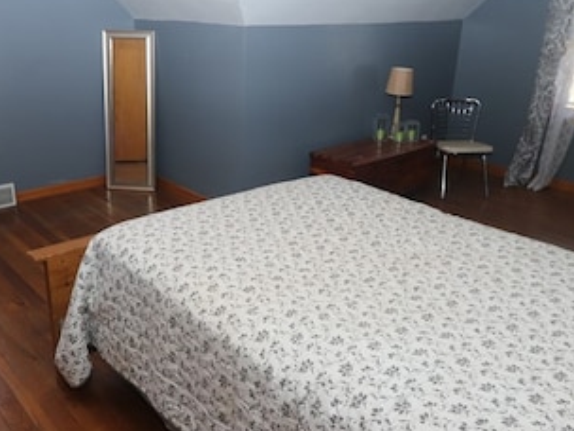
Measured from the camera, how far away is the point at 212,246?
1.91 metres

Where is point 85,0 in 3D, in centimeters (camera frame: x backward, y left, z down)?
(-398, 155, -165)

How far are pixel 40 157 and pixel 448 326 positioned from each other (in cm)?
358

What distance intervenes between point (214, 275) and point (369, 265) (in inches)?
20.9

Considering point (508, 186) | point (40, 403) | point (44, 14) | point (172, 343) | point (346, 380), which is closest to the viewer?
point (346, 380)

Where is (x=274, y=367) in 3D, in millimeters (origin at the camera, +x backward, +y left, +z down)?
(-1375, 38, 385)

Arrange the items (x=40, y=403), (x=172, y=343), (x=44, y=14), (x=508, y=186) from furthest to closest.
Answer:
(x=508, y=186) > (x=44, y=14) > (x=40, y=403) > (x=172, y=343)

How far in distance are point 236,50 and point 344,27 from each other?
983 millimetres

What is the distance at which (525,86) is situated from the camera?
4883 millimetres

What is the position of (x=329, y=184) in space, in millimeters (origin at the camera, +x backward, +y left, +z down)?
(-2660, -194, -154)

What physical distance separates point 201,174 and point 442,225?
2.38m

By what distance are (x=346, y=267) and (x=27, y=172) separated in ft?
10.4

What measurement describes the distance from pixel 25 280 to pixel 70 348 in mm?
1151

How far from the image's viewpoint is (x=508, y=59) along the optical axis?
4.96 metres

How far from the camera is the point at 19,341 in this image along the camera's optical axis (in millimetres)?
2431

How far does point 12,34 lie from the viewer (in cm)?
367

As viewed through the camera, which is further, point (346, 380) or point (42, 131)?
point (42, 131)

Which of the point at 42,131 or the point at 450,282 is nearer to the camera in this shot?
the point at 450,282

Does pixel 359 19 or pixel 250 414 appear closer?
pixel 250 414

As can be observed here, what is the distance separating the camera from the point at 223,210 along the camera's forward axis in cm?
225

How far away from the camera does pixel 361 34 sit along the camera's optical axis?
429cm

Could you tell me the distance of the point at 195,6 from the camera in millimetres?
3658

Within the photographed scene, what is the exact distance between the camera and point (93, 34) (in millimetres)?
4086
